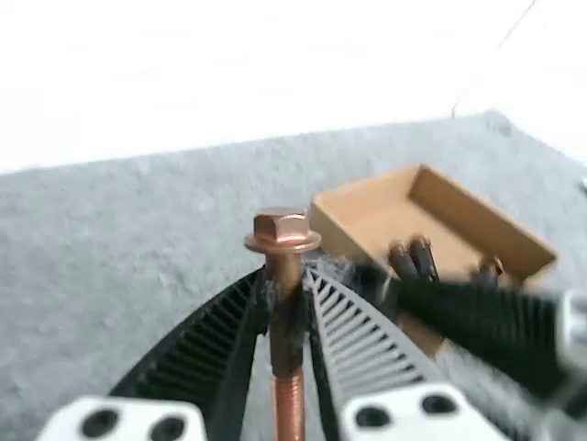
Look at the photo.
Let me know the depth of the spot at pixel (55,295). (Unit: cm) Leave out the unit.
29.6
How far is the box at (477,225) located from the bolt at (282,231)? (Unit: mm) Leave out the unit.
335
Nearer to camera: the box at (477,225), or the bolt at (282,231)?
bolt
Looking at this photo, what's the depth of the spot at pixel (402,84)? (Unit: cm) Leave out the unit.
59.5
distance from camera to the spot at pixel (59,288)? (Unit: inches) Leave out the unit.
11.9
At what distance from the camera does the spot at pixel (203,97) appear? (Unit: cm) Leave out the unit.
46.0
